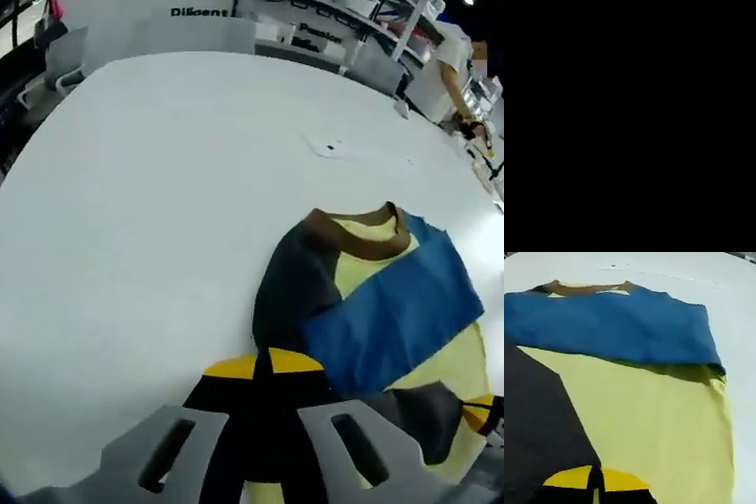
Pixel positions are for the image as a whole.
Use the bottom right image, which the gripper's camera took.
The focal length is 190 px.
Query: Let me know the depth of the blue panel at pixel [599, 326]. Answer in a sentence.
Result: From where the picture was taken, the blue panel at pixel [599, 326] is about 20.7 cm away.
Query: Compute the depth of pixel [612, 474] in camera coordinates. Answer in a sentence.
Result: Pixel [612, 474] is at a depth of 9.7 cm.
Query: From where this photo was taken, how far away is pixel [537, 296]? Answer in a sentence.
Result: The camera is separated from pixel [537, 296] by 23.3 cm.
Query: Looking from the camera, how much further away is pixel [733, 262] than pixel [520, 296]? Answer in a sentence.
Result: From the camera, pixel [733, 262] is more distant than pixel [520, 296] by 37.2 cm.
Query: How far does pixel [744, 330] lie from the point of view of this shot? Answer in a sentence.
Result: In camera coordinates, pixel [744, 330] has a depth of 24.7 cm.
Query: What's the camera depth reading for pixel [607, 354]? Answer in a sentence.
Result: Pixel [607, 354] lies at roughly 18.4 cm from the camera.
Query: Say how far the blue panel at pixel [599, 326] is from pixel [607, 354]. Reply in plain English.
Result: Straight-line distance, the blue panel at pixel [599, 326] to pixel [607, 354]: 4.4 cm.
Query: Pixel [743, 284] is how far from the camera? Answer in a sentence.
Result: Pixel [743, 284] has a depth from the camera of 40.6 cm.
